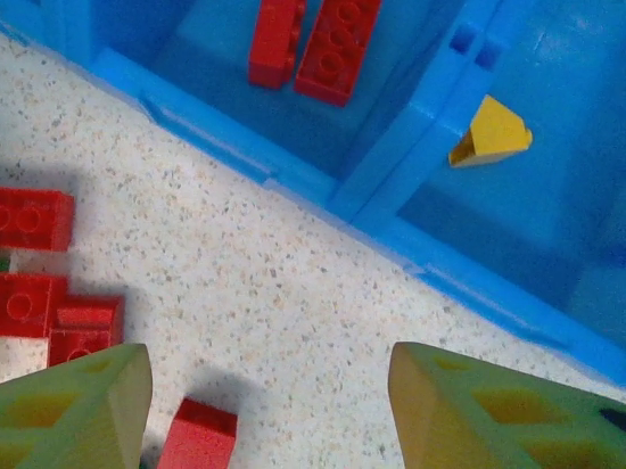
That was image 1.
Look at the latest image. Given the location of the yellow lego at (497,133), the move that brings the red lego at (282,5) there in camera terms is 11 centimeters right, 7 centimeters down and 1 centimeter back.
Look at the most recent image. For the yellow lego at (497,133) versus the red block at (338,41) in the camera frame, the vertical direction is down.
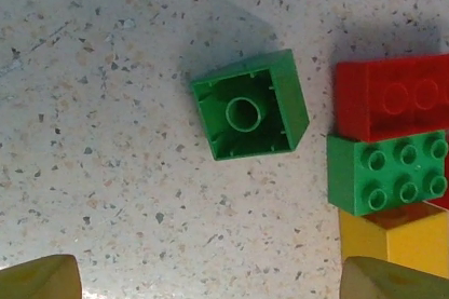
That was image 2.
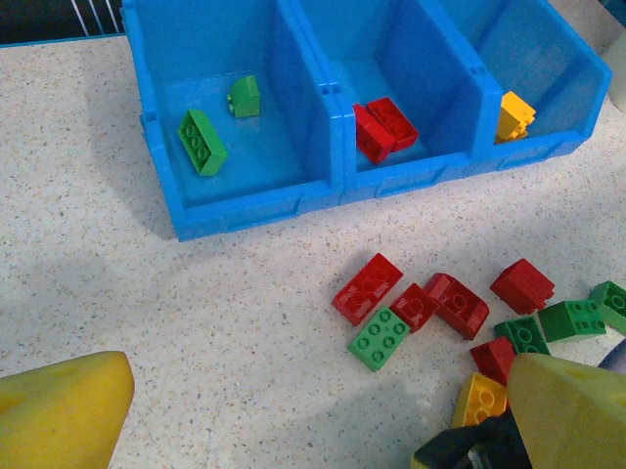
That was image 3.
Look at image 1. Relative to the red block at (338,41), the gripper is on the left.
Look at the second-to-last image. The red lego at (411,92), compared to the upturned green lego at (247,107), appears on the right side in the image.
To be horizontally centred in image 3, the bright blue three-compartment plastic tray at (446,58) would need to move left.
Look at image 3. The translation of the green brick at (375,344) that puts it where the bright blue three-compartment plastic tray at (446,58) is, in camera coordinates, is 8 centimeters right, 27 centimeters up and 6 centimeters forward.
